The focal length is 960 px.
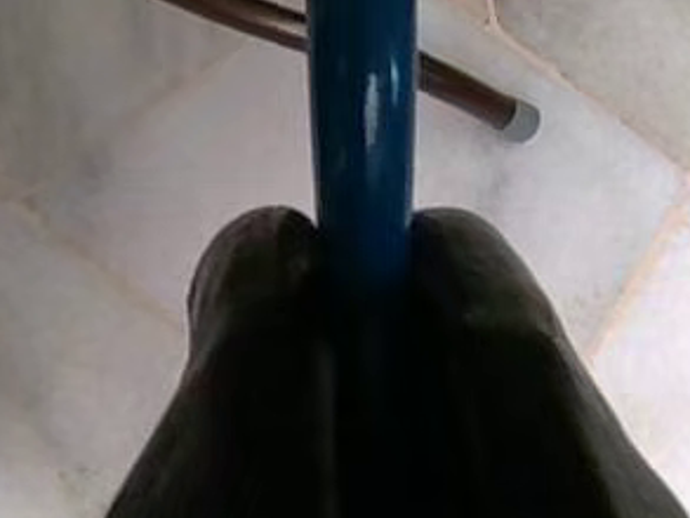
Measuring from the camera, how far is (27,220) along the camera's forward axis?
2.032ft

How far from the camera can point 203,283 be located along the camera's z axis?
0.087 meters

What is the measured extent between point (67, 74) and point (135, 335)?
17.9 cm

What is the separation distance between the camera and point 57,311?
2.033 feet

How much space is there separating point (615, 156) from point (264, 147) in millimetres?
229

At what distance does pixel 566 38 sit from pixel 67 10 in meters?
0.329

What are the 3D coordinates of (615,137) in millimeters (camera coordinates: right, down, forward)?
(175, -79, 632)

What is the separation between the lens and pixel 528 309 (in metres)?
0.079

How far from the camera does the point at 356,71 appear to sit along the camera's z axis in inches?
3.18

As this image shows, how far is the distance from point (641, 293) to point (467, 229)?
1.881ft

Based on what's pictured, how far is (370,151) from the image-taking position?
0.082m

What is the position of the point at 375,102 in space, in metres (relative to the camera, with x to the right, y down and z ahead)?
(0.002, -0.013, 0.081)

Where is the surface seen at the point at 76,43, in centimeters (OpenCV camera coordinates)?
(-17.9, -14.3, 62.0)

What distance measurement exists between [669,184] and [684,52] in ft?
0.283

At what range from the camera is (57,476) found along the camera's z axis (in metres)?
0.619

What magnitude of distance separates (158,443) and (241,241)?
25 mm

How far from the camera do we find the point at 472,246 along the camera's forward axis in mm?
86

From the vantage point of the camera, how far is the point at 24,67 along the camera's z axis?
2.031 ft
